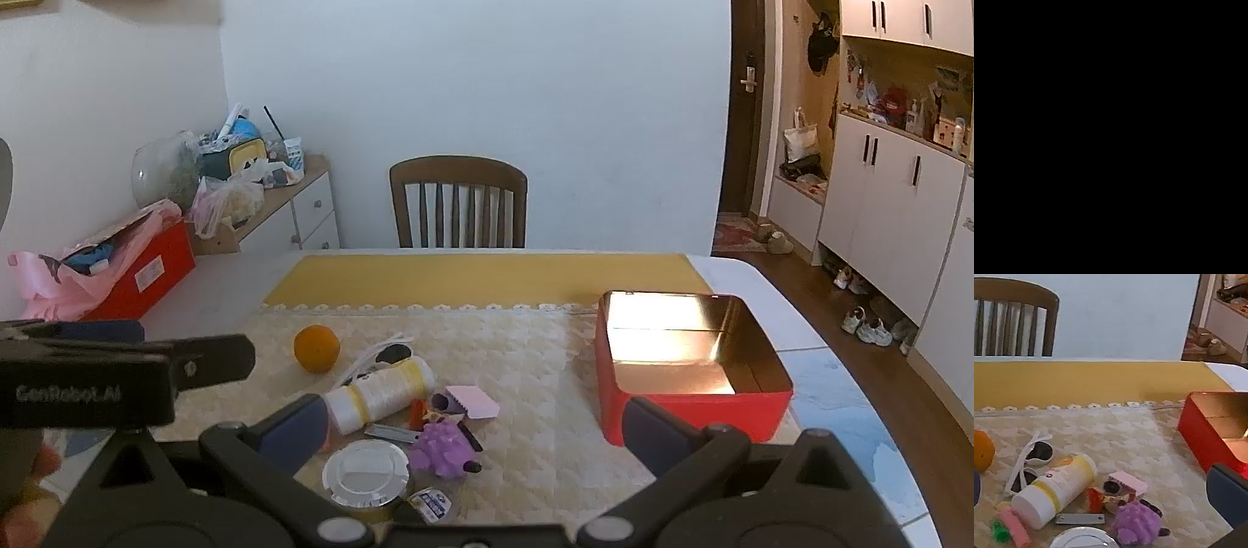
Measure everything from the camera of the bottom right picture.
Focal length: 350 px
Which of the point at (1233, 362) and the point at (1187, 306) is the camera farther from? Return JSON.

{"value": "point at (1233, 362)"}

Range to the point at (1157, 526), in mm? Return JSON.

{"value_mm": 360}

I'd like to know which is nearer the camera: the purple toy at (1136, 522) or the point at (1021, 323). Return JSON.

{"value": "purple toy at (1136, 522)"}

